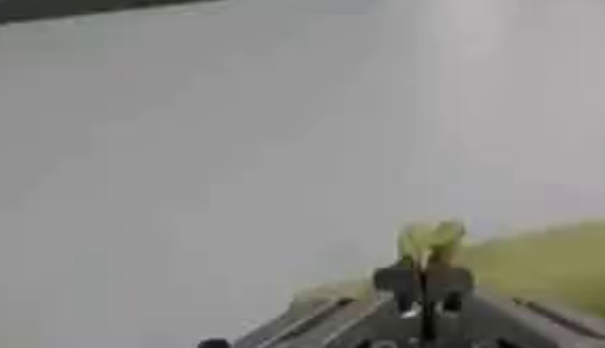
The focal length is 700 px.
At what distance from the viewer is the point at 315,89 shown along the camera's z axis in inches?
16.17

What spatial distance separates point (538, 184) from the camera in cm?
31.1

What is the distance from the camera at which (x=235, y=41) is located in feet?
1.588

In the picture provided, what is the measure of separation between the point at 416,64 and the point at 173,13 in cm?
20.8

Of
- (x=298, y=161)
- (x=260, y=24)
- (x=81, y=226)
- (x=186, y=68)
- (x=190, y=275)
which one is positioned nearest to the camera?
(x=190, y=275)

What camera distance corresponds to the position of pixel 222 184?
0.332 meters

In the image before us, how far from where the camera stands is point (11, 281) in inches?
11.23

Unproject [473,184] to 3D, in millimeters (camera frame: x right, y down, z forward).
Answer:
(79, 5, 315)

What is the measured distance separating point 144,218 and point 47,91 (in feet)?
0.525

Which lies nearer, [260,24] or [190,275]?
[190,275]

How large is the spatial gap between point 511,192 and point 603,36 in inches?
8.24

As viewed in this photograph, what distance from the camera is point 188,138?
37.2 cm

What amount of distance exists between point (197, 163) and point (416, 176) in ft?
0.354

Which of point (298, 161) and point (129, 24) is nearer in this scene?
point (298, 161)

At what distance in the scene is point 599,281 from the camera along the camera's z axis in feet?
0.759

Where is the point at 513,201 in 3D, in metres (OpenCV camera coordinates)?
(0.093, 0.012, 0.301)

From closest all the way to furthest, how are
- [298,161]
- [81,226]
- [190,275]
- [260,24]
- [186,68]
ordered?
[190,275], [81,226], [298,161], [186,68], [260,24]

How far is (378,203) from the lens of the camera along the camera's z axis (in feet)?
1.012

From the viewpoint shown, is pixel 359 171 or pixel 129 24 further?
pixel 129 24

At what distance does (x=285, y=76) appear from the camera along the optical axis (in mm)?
428

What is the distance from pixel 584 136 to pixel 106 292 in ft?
0.775

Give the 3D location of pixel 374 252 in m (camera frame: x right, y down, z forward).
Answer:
(0.029, 0.031, 0.281)

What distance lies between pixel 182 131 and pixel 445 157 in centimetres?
14.1
